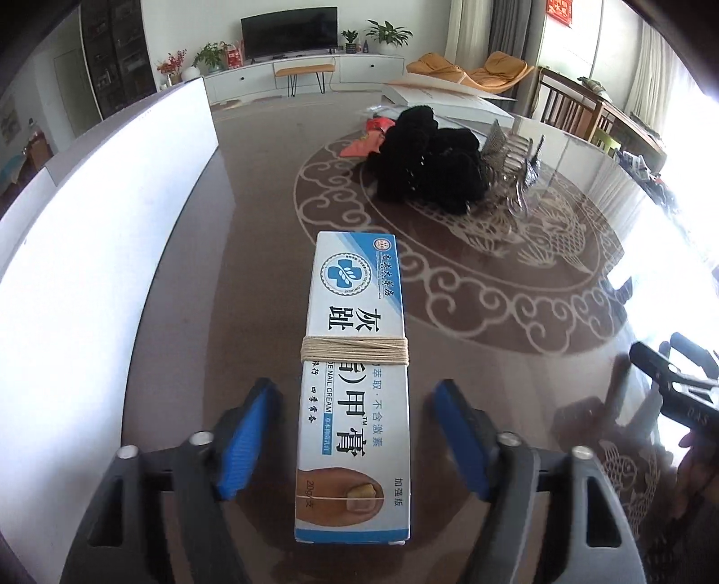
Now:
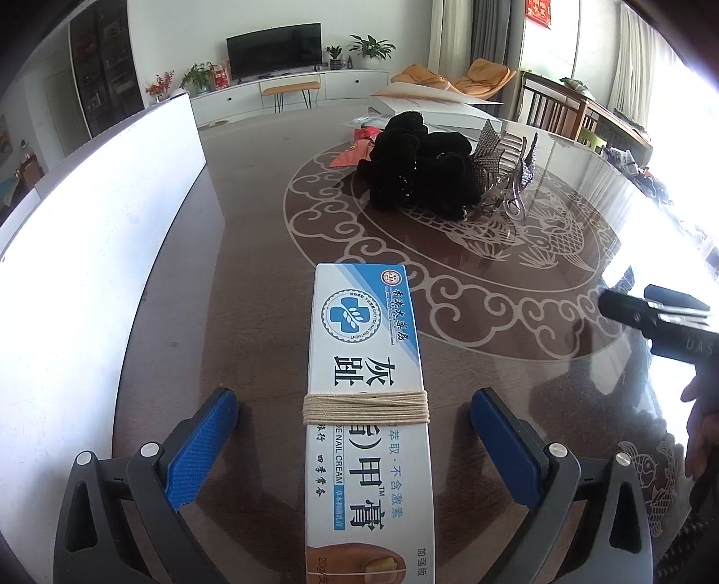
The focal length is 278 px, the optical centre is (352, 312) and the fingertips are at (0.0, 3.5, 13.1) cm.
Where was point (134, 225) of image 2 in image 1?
[148, 206]
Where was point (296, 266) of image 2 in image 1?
[304, 251]
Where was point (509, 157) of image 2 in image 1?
[515, 156]
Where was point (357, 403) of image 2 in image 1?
[347, 344]
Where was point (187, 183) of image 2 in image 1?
[200, 165]
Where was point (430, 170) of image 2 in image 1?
[436, 165]
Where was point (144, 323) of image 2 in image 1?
[156, 300]
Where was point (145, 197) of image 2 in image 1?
[160, 179]
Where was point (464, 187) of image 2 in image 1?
[469, 183]
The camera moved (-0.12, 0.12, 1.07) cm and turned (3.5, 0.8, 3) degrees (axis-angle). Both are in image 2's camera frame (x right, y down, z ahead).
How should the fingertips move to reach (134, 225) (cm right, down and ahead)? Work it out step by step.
Match in image 1: (148, 206)
Lens distortion: too large to triangulate
Depth ≈ 14.1 cm
Right of the camera ≈ -15.2 cm
Down from the camera ≈ -6.0 cm
From the fingertips = (right, down, depth) - fingertips = (-15.2, -6.0, 14.1) - (0.0, 3.5, 13.1) = (-15.2, -9.5, 1.0) cm
Between the fingers? no
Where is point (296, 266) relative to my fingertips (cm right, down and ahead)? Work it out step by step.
Match in image 1: (304, 251)
Lens distortion: small
Without the rotation = (304, 251) rotated by (-3.5, -0.8, -3) degrees = (298, 271)
Shift in y = 271 - 266 = 5 px, too small to triangulate
Depth ≈ 16.4 cm
Right of the camera = (x - centre x) · depth / focal length = (296 - 352) · 16.4 / 278 = -3.3 cm
Down from the camera = (y - centre y) · depth / focal length = (266 - 312) · 16.4 / 278 = -2.7 cm
From the fingertips = (right, down, depth) - fingertips = (-3.3, -2.7, 16.4) - (0.0, 3.5, 13.1) = (-3.3, -6.2, 3.3) cm
Between the fingers? no
